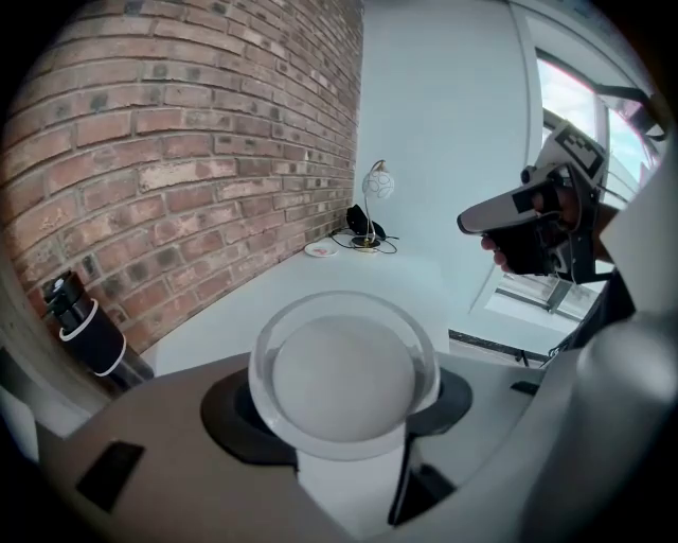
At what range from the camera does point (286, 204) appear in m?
0.548

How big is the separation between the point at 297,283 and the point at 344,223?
70.7 centimetres

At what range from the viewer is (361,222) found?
2.804ft

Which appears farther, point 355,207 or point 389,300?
point 355,207

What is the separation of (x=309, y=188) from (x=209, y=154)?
0.422 meters

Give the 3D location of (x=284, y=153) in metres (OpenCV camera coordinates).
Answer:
(-0.182, -0.388, 0.456)

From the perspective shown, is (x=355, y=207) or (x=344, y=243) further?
(x=355, y=207)

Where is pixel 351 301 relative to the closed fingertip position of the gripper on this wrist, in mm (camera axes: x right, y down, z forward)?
(0, -32, -8)

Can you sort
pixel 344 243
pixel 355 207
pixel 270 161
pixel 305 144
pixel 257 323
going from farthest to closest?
pixel 355 207 > pixel 344 243 > pixel 305 144 > pixel 270 161 > pixel 257 323

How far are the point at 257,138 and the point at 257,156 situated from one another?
0.053m

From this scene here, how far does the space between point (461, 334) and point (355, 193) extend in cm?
142.5

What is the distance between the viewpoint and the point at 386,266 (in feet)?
2.100

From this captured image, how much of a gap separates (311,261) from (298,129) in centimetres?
50.3

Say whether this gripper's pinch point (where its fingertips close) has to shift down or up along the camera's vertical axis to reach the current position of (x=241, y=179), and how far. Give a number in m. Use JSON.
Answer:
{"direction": "up", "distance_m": 0.293}

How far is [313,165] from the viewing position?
606mm

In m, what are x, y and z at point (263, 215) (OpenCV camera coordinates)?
(-0.240, -0.168, 0.470)

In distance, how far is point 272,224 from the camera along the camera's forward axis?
519 mm

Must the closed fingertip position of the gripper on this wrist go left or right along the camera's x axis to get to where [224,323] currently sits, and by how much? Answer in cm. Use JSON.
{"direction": "left", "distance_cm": 28.7}

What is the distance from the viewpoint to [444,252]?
0.964m

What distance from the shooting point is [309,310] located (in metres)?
0.099

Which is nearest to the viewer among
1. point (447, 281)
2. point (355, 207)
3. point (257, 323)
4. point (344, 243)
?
point (257, 323)

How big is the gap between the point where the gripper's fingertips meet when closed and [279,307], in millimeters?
341

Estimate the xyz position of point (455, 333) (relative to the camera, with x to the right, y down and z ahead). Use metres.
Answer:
(0.984, 0.552, 1.124)

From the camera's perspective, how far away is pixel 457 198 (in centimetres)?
80.4

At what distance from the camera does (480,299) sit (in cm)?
96.6

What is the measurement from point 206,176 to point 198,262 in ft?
0.678

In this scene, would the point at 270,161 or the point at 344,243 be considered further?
the point at 344,243
